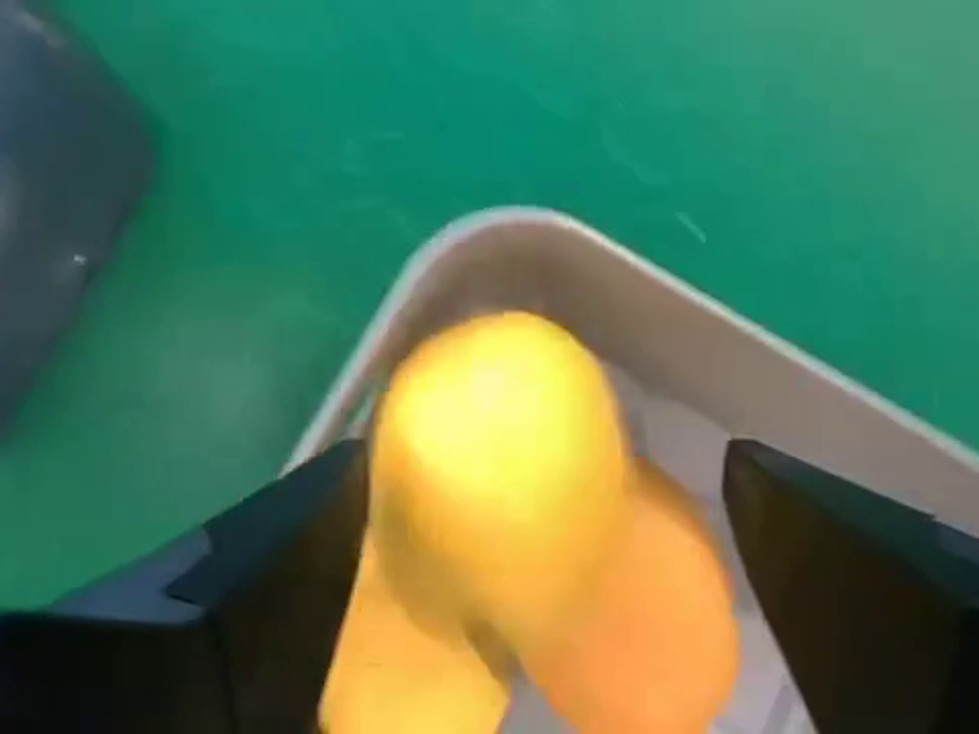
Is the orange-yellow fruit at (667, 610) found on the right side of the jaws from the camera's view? Yes.
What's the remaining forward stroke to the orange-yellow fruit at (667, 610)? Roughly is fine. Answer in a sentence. The forward offset of the orange-yellow fruit at (667, 610) from the gripper's fingertips along the gripper's axis is 4 cm.
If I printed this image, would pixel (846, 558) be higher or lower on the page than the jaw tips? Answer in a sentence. In the image, pixel (846, 558) appears lower than the jaw tips.
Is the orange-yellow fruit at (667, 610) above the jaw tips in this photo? No.
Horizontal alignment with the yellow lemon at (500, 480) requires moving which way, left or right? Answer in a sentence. Measured against the claw, the yellow lemon at (500, 480) lies left.
